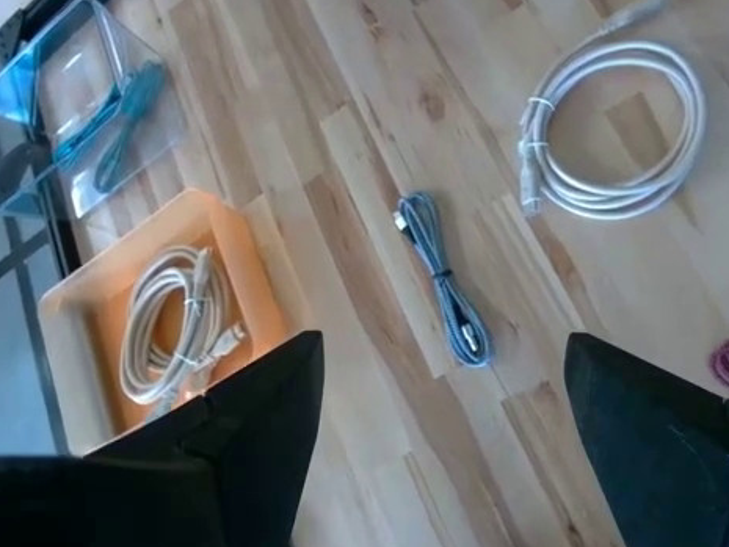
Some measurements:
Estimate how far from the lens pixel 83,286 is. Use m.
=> 0.585 m
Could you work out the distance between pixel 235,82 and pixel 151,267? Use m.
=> 0.226 m
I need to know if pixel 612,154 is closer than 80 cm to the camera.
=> Yep
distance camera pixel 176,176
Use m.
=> 0.605 m
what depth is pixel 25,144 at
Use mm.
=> 697 mm
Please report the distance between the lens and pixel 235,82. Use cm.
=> 58.1 cm
